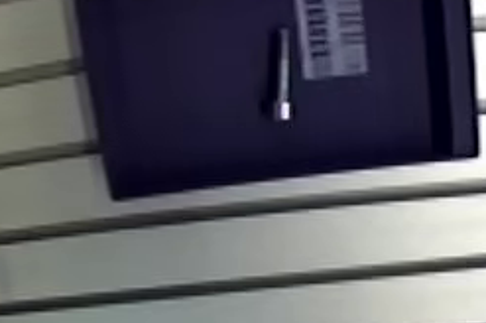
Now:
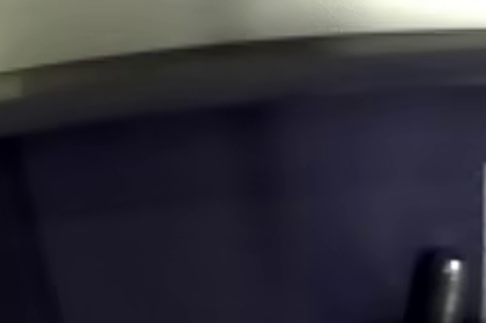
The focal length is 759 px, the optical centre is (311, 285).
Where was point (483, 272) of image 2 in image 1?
[299, 40]
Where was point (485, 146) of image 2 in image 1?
out of view
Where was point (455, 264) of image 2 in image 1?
[284, 33]
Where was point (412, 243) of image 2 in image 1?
[267, 23]
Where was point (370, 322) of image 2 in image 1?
[253, 64]
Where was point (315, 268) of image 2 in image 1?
[229, 40]
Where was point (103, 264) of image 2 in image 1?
[142, 43]
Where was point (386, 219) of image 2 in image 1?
[256, 18]
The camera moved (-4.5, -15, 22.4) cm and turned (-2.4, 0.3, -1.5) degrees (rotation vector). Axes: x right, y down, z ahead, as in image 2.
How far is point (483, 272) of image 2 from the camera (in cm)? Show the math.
In image 1: (299, 40)
Lens distortion: too large to triangulate
Estimated depth ≈ 17.4 cm
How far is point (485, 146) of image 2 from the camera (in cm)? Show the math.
In image 1: out of view, so can't triangulate
Estimated depth ≈ 16.0 cm
